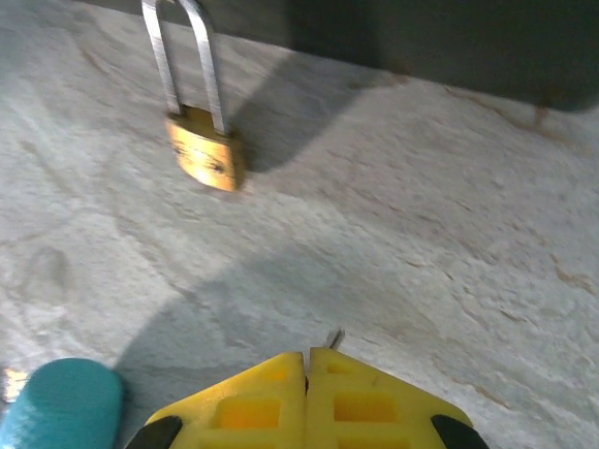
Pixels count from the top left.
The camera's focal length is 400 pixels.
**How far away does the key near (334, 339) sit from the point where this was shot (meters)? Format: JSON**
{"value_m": 0.152}

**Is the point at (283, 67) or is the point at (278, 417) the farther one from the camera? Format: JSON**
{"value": "point at (283, 67)"}

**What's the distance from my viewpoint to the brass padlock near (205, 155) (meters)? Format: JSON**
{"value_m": 0.144}

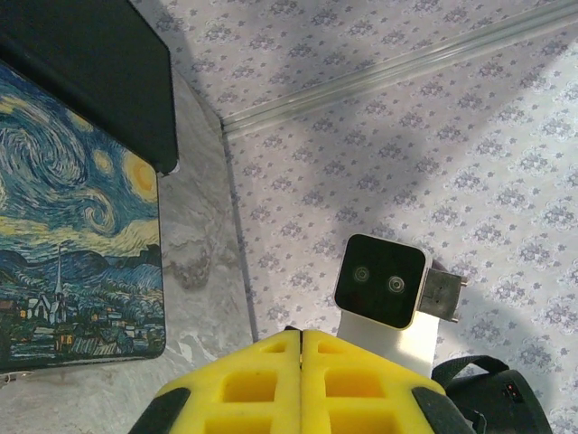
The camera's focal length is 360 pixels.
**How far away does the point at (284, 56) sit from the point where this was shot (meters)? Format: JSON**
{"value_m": 0.750}

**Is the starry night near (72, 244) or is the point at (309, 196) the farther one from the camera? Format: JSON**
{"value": "point at (309, 196)"}

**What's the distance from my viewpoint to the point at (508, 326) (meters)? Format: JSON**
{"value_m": 0.651}

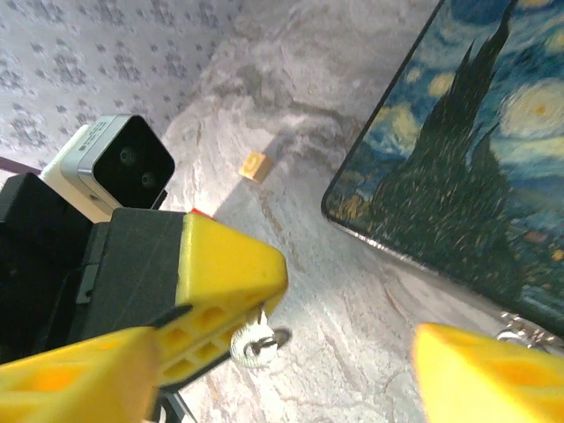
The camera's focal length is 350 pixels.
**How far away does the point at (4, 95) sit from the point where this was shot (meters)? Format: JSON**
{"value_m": 0.488}

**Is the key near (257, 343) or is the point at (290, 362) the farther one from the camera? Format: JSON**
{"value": "point at (290, 362)"}

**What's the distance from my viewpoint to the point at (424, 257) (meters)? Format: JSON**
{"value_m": 0.161}

